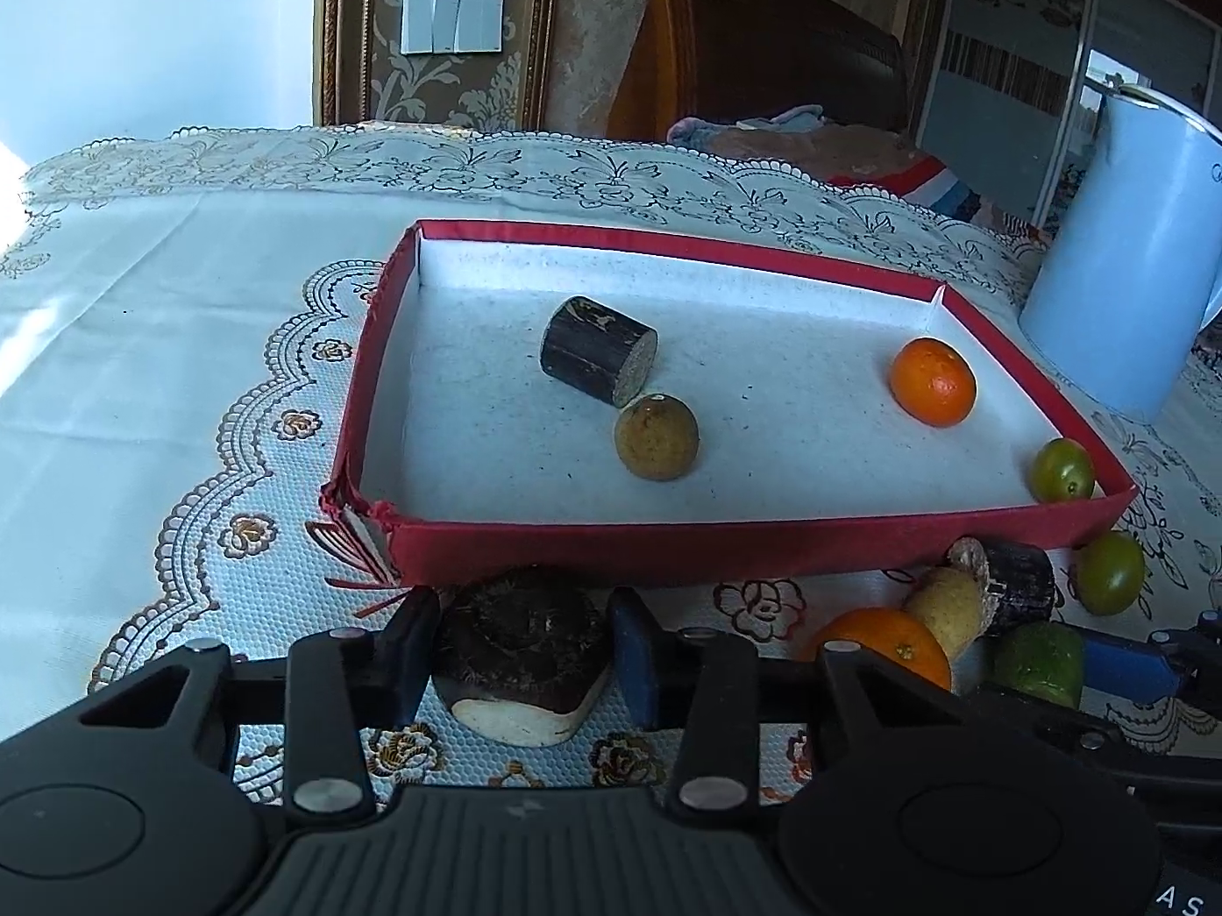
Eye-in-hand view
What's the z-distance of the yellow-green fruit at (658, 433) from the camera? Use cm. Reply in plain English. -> The distance between the lens and the yellow-green fruit at (658, 433) is 20.6 cm.
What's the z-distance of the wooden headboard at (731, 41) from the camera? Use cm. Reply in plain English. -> The distance between the lens and the wooden headboard at (731, 41) is 112.9 cm.
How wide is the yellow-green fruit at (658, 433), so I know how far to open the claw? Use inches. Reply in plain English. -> The true width of the yellow-green fruit at (658, 433) is 1.1 in.
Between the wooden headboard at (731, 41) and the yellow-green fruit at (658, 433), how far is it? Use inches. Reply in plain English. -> The segment joining the yellow-green fruit at (658, 433) and the wooden headboard at (731, 41) has a length of 51.4 in.
